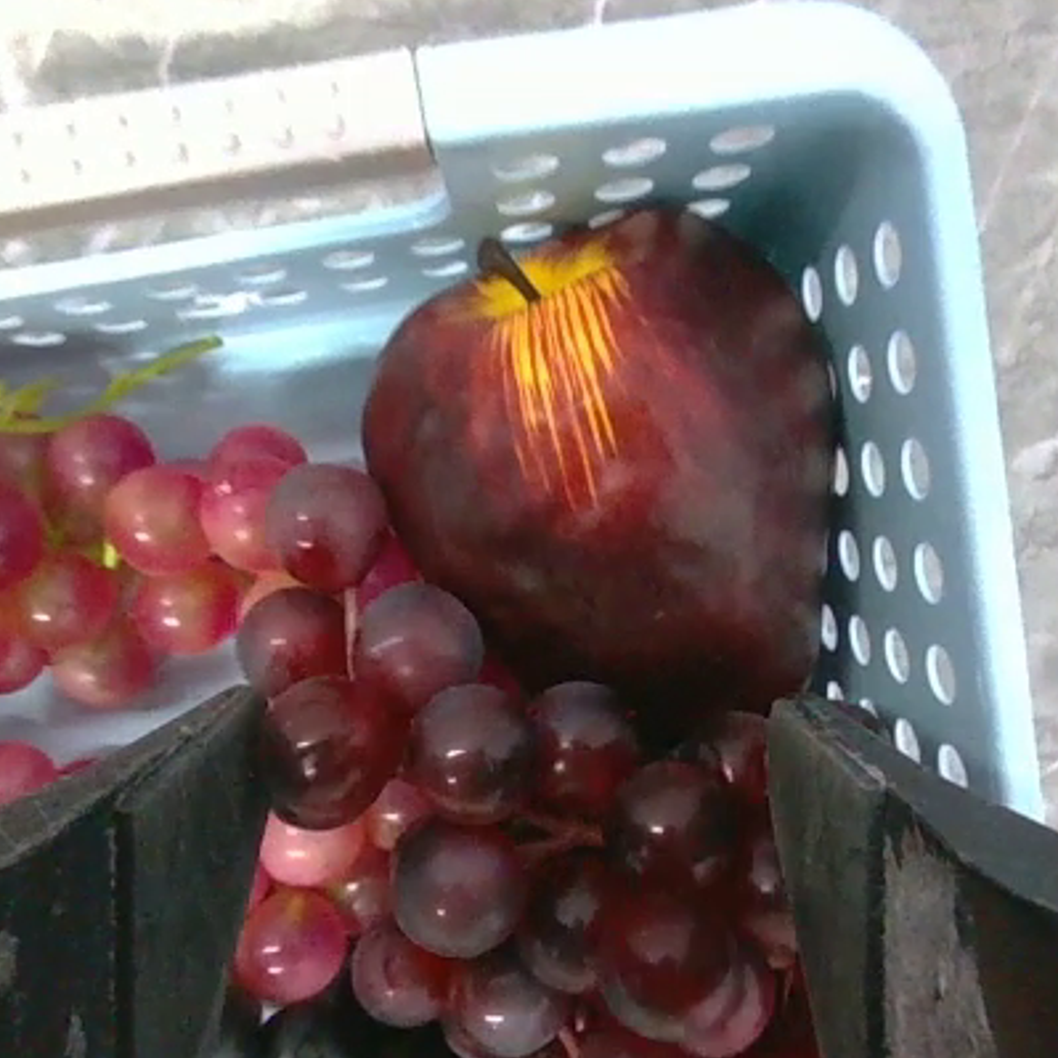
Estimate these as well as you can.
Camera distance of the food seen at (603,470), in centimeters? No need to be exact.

roughly 14 cm

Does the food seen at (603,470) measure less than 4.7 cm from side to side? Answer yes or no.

no

